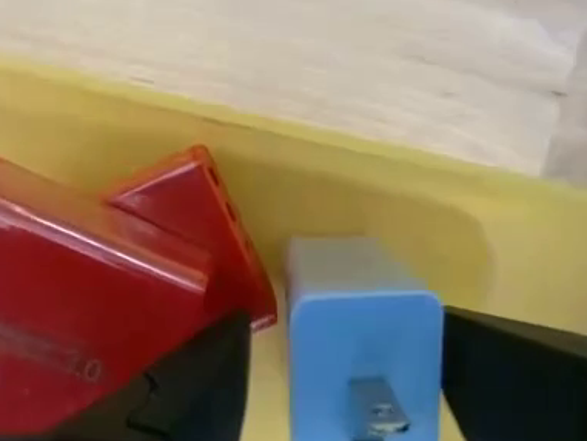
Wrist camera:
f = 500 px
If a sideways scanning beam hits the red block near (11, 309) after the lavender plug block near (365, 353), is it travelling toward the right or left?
left
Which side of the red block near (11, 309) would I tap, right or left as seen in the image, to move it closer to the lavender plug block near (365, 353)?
left
